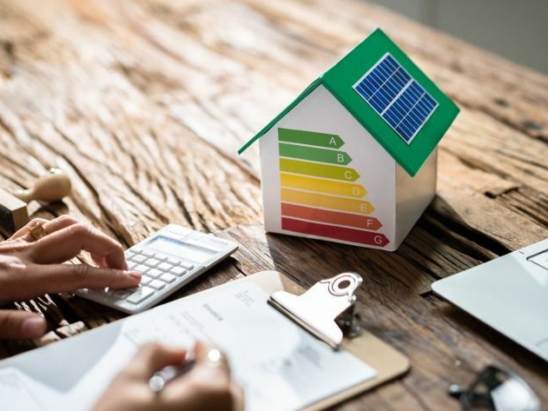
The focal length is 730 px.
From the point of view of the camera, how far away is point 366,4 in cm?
213

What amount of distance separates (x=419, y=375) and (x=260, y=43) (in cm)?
130

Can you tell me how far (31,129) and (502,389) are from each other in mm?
1022

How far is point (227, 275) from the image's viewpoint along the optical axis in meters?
0.86

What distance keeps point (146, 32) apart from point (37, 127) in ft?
2.04

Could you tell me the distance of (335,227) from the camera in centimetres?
92

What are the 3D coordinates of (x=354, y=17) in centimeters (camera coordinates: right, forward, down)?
(22, 200, -51)

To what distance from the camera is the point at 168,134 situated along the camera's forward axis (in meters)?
1.33

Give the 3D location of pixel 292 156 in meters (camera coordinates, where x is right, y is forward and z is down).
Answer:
(0.02, 0.90, -0.06)

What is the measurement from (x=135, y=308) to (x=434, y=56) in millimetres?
1160

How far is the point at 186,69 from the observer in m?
1.66

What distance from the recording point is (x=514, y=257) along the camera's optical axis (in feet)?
2.78

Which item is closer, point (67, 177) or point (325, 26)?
point (67, 177)

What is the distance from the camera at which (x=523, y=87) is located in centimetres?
152

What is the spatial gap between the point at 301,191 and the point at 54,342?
35 centimetres

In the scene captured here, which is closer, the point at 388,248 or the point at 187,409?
the point at 187,409

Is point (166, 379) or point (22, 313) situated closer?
point (166, 379)

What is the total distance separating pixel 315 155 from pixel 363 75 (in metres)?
0.11

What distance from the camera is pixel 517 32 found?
90.9 inches

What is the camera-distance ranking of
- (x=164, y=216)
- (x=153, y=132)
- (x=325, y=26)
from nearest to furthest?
(x=164, y=216)
(x=153, y=132)
(x=325, y=26)

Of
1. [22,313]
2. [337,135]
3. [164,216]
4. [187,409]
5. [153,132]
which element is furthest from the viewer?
[153,132]

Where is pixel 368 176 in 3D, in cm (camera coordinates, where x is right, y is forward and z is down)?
(11, 87, -3)

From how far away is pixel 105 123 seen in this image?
1.39 meters
